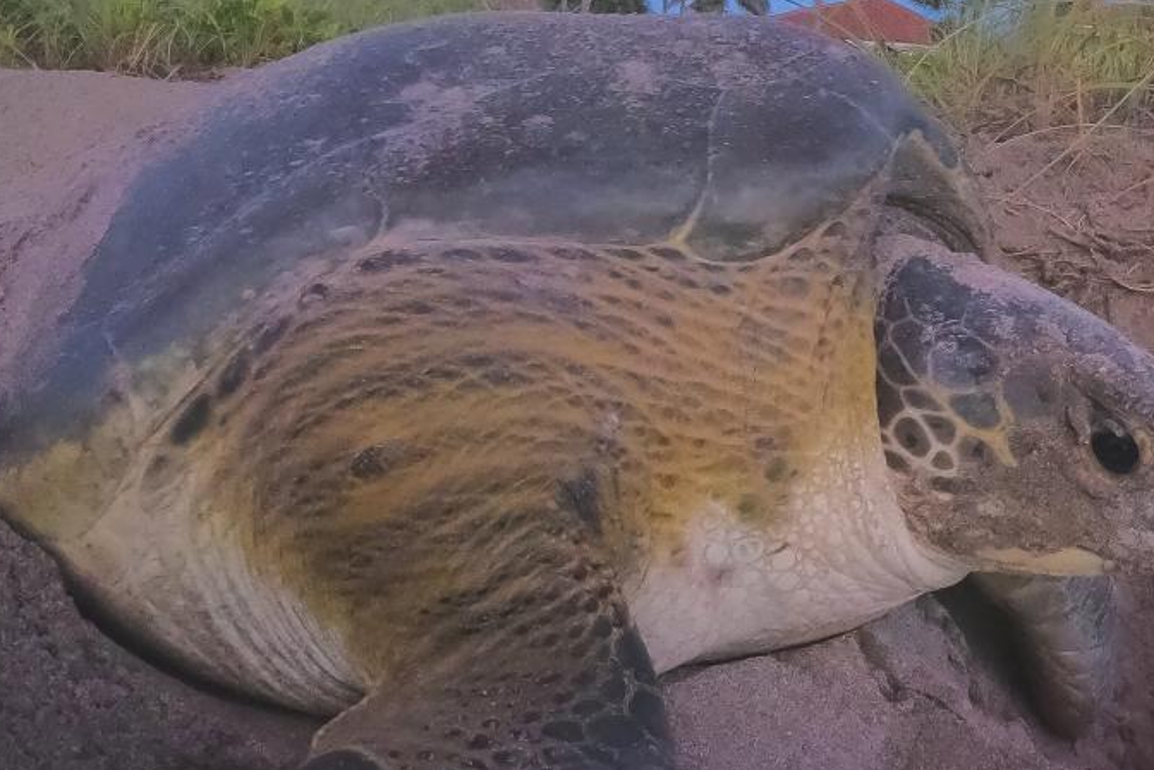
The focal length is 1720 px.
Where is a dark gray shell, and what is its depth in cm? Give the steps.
Pixel: (479, 171)
Edges: (19, 356), (895, 81)
Size in the image = sqrt((895 - 19)^2 + (356 - 81)^2) = 918 px
True size: about 65.0 cm
Depth = focal length * true size / size in the image = 1720 * 65.0 / 918 = 121.8 cm
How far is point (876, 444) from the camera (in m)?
1.27
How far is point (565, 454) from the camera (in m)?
1.12
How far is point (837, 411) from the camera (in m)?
1.24
